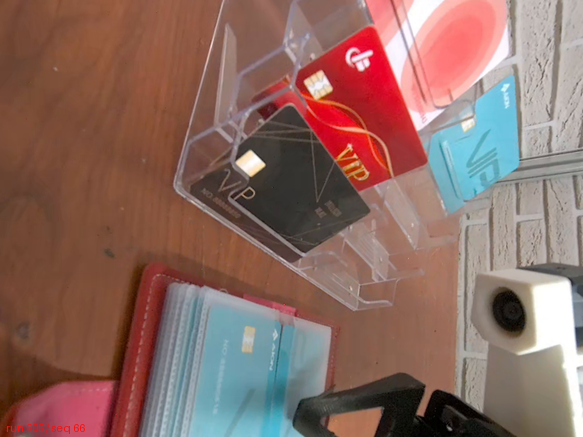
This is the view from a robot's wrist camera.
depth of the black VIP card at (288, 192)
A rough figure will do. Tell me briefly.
Around 17 cm.

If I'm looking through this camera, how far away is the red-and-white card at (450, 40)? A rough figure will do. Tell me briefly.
That's 18 cm.

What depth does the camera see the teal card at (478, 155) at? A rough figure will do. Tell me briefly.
The camera is 25 cm from the teal card at (478, 155).

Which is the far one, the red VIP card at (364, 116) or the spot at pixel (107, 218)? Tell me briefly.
The red VIP card at (364, 116) sits farther back.

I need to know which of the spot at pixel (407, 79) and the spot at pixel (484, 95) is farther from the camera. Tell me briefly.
The spot at pixel (484, 95) is the more distant one.

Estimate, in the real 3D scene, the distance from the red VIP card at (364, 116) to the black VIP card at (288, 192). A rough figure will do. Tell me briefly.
Best guess: 5 cm.

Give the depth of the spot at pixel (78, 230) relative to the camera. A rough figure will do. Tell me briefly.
Depth: 11 cm.

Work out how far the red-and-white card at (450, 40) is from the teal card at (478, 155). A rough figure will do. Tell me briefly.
roughly 9 cm

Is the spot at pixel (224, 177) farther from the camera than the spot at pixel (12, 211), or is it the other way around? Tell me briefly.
The spot at pixel (224, 177) is further away.

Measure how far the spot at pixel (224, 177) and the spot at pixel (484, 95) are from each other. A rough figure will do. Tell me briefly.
Estimated: 16 cm.

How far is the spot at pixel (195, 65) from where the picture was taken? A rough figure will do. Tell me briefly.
It's 16 cm away.

